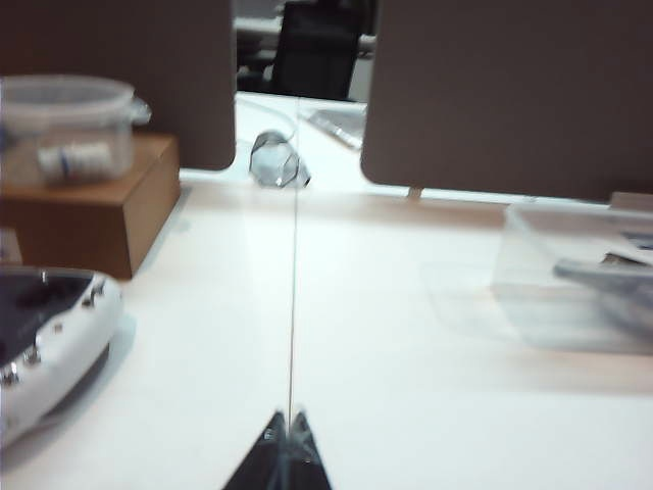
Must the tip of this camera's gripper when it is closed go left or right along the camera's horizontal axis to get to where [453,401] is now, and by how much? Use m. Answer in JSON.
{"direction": "right", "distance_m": 0.119}

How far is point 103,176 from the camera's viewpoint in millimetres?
478

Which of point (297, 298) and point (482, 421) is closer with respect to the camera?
point (482, 421)

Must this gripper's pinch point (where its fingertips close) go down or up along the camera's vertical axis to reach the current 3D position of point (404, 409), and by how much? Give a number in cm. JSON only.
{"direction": "down", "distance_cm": 4.7}

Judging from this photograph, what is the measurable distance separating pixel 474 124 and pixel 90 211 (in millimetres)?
534

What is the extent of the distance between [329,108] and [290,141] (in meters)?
0.289

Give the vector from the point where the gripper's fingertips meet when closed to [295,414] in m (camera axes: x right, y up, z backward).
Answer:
(-0.011, -0.045, -0.140)

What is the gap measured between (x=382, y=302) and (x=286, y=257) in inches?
5.28

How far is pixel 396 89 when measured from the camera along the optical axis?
2.161 ft

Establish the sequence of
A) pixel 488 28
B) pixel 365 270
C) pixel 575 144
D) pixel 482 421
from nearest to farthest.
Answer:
pixel 482 421 < pixel 365 270 < pixel 488 28 < pixel 575 144

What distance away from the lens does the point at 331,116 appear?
3.662 ft

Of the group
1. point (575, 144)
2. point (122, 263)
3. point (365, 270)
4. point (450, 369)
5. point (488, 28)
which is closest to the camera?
point (450, 369)

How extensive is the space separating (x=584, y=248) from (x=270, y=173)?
47.9cm

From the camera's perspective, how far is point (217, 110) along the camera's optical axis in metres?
0.650

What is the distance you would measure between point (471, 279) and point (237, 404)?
32.7cm

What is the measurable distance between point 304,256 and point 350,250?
6.4 cm

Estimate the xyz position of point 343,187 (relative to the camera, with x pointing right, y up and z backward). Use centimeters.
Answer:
(1.6, 10.0, -77.3)

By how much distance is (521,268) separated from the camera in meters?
0.486

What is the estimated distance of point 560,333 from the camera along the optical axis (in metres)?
0.484

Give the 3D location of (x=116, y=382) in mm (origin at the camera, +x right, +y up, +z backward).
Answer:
(-172, -107, -367)

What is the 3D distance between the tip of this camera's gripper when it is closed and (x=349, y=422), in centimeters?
15.2

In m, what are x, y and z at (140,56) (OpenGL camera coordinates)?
(-0.250, 0.246, -0.600)

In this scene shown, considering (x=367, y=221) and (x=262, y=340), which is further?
(x=367, y=221)

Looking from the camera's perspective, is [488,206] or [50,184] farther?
[488,206]

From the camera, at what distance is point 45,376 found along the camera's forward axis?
0.297 meters

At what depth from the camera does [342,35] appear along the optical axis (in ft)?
7.909

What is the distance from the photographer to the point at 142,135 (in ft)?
2.055
